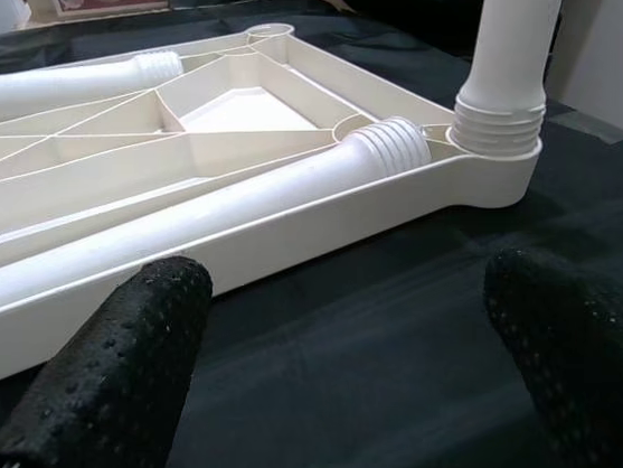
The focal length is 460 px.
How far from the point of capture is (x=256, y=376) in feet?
0.611

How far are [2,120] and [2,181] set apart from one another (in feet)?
0.424

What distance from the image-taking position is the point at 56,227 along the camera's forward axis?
0.694ft

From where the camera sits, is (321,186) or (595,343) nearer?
(595,343)

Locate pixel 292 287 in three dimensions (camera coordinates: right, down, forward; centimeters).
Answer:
(-0.9, 2.6, 22.8)

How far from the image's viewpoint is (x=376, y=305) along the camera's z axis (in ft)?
0.708

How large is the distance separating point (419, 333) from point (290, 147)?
14.0 centimetres

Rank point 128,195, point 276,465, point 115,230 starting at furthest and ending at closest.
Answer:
point 128,195
point 115,230
point 276,465

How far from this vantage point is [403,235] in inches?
10.08

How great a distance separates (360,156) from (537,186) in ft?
0.427

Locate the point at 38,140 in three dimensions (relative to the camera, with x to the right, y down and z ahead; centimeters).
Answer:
(-18.2, -6.2, 30.9)

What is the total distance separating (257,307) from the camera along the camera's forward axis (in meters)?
0.218

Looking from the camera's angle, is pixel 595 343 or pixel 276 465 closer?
pixel 595 343

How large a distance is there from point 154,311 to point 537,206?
257 millimetres

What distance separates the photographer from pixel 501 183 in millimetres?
255

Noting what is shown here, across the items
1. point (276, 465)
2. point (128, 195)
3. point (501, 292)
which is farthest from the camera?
point (128, 195)

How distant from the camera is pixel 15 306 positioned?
16.9 cm

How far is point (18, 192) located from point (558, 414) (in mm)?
274

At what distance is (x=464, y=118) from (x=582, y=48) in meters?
0.658

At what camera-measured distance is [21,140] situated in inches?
12.14

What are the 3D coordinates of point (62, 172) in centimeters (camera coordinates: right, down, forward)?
(-14.2, -3.5, 26.3)

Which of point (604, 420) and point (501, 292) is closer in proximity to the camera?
point (604, 420)

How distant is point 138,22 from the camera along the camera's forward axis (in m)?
0.656
